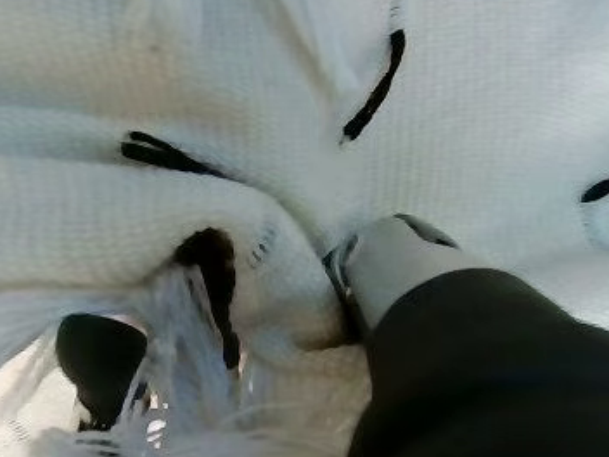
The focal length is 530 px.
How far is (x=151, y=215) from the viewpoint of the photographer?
0.297ft

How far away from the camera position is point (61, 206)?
0.09 metres

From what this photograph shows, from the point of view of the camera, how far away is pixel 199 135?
102 millimetres

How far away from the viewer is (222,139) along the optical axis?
10.3 cm

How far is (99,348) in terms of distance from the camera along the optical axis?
0.09 meters
